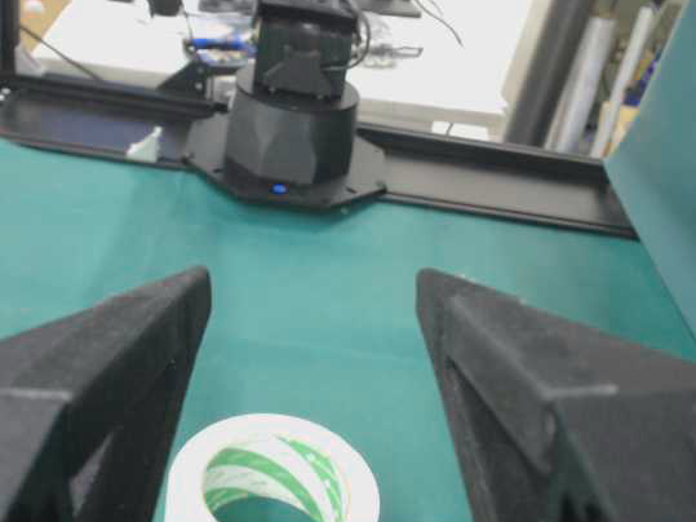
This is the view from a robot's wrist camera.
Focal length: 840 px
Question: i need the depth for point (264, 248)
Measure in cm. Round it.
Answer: 73 cm

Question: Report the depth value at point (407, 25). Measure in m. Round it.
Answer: 1.49 m

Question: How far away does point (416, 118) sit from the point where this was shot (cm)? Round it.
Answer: 121 cm

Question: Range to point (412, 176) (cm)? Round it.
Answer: 89 cm

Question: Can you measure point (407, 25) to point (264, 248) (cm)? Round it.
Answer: 88 cm

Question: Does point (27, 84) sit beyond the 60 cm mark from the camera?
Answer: yep

